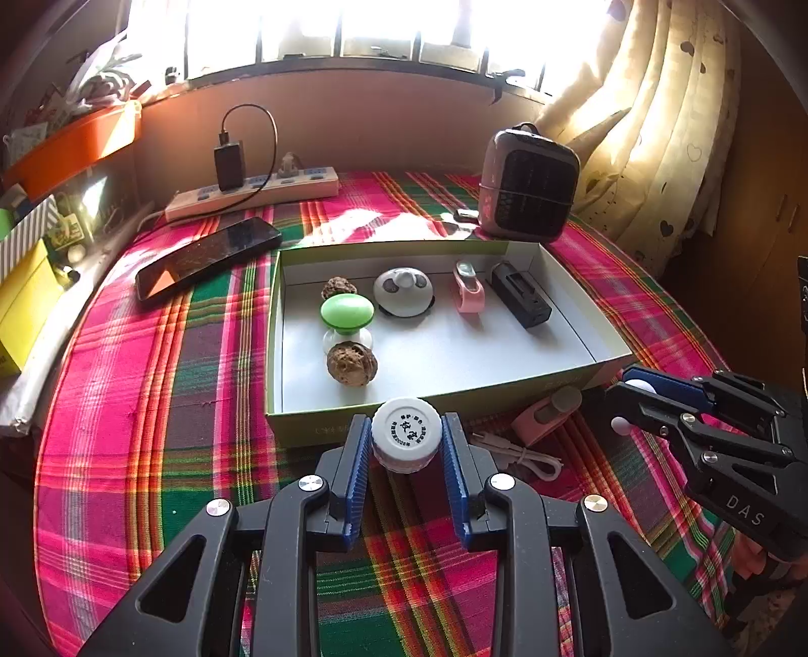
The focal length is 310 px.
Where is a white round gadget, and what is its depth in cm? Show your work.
Location: (402, 292)
Endpoints: (374, 296), (434, 289)
Span in the image = sqrt((434 - 374)**2 + (296 - 289)**2) = 60 px
Real span ~ 4.6 cm
Depth = focal length * real span / span in the image = 310 * 4.6 / 60 = 23.8 cm
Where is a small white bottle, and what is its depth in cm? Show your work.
Location: (406, 430)
Endpoints: (407, 397), (407, 473)
Span in the image = 473 - 397 = 76 px
Real span ~ 2.9 cm
Depth = focal length * real span / span in the image = 310 * 2.9 / 76 = 11.8 cm
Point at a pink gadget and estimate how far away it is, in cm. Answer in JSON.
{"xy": [547, 412], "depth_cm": 16.6}
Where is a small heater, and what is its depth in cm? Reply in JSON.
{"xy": [528, 184], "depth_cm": 29.4}
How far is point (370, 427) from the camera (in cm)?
11.5
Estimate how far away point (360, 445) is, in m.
0.099
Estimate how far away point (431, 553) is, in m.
0.126
